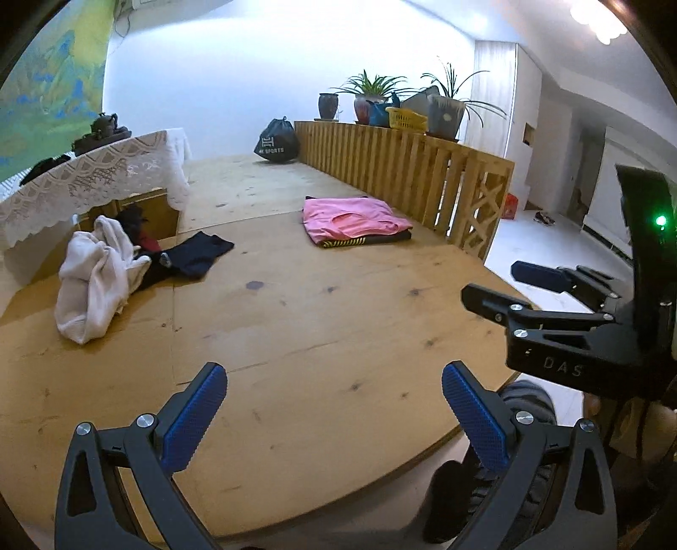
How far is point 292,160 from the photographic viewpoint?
1532 mm

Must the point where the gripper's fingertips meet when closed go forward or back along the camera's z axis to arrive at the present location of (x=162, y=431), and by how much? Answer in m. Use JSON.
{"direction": "back", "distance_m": 0.068}

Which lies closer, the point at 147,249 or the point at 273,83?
the point at 147,249

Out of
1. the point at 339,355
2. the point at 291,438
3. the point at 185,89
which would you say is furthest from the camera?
the point at 185,89

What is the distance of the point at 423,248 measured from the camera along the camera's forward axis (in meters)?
0.64

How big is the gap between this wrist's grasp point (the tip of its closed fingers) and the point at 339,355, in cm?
23.0

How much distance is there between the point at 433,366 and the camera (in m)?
0.34

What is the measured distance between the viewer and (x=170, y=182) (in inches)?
20.40

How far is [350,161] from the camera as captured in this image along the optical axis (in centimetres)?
104.4

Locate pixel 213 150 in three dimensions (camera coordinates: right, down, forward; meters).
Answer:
(-0.911, -1.010, 1.583)

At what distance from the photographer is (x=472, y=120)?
2474 millimetres

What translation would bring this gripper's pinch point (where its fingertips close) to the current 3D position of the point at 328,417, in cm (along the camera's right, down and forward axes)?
(-0.9, 11.8, 14.4)

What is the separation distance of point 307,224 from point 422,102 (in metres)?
0.63

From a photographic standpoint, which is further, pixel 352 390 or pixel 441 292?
pixel 441 292

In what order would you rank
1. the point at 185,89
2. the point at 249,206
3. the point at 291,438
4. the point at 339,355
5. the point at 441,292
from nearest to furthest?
the point at 291,438
the point at 339,355
the point at 441,292
the point at 249,206
the point at 185,89

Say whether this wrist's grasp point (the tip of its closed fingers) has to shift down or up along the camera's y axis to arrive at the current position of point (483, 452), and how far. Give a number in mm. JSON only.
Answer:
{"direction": "down", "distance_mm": 26}

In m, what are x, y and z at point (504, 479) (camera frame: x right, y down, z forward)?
(0.045, 0.052, 0.044)

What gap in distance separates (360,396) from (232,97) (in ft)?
6.67

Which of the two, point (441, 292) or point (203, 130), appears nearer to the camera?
point (441, 292)

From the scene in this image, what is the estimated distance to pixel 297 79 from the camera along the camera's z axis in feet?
5.02

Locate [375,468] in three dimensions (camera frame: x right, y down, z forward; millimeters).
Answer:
(43, 194, 225)

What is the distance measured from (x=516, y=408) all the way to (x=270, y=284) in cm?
45.3

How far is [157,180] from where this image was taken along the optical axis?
501 mm

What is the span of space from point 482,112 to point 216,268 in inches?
137.64

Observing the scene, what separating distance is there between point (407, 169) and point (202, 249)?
667mm

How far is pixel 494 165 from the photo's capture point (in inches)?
22.85

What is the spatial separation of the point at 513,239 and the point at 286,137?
219.3cm
